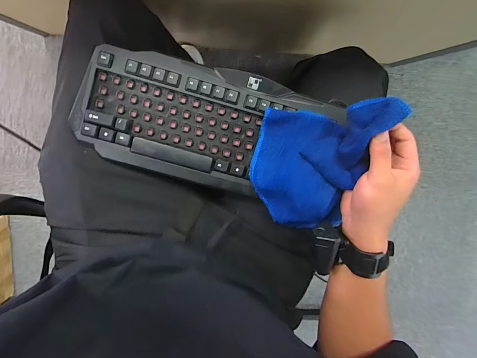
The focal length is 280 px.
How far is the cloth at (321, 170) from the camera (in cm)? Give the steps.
Opposite edges: (264, 113), (411, 113)
Real span ≈ 19.1 cm
Span in the image = 411 − 264 = 147 px
Distance = focal length × real span / span in the image = 280 × 19.1 / 147 = 36.4 cm
